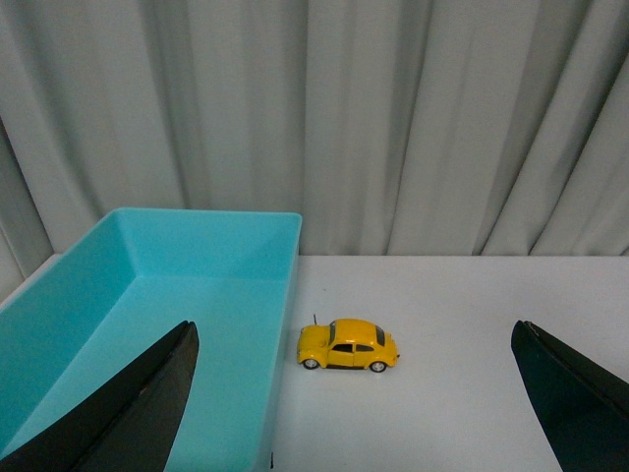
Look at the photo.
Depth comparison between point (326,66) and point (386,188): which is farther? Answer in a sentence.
Of the pair point (326,66) and point (386,188), the one farther out is point (386,188).
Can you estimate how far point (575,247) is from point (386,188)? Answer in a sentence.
A string stretched from point (386,188) to point (575,247) would measure 318mm.
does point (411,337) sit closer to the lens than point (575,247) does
Yep.
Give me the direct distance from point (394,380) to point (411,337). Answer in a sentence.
The estimated distance from point (411,337) to point (394,380) is 67mm.
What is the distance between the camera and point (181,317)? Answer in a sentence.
The estimated depth of point (181,317) from the camera is 473mm.
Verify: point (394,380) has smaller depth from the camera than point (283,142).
Yep.
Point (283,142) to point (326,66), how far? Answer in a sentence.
distance from point (283,142) to point (326,66) is roughly 107mm
